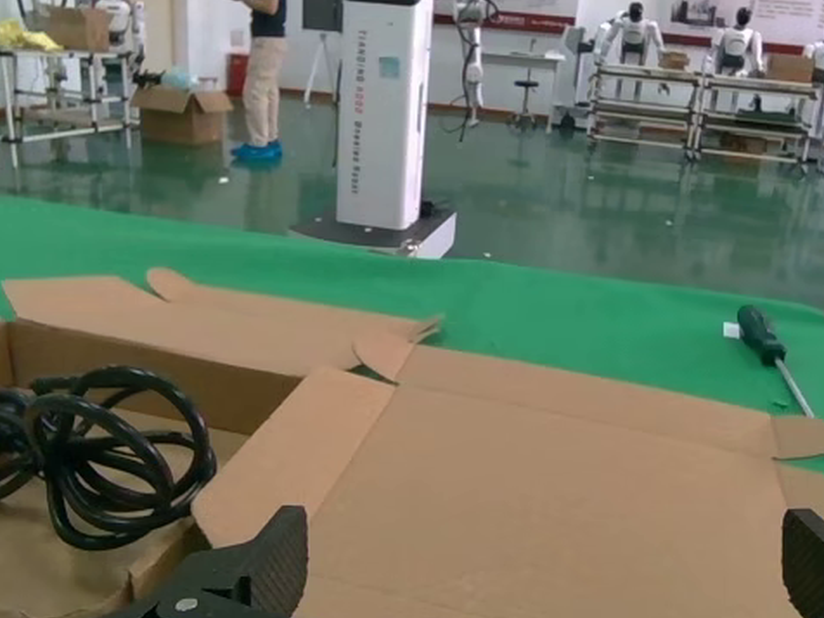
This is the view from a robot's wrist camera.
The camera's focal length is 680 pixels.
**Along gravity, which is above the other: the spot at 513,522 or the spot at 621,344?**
the spot at 513,522

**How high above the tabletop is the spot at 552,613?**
4.7 cm

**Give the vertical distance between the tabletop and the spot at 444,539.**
4.7 cm

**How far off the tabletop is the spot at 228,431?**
0.0 cm

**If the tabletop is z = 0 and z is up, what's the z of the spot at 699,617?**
4.6 cm

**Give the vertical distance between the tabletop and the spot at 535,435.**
5.1 cm

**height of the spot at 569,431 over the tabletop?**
5.2 cm

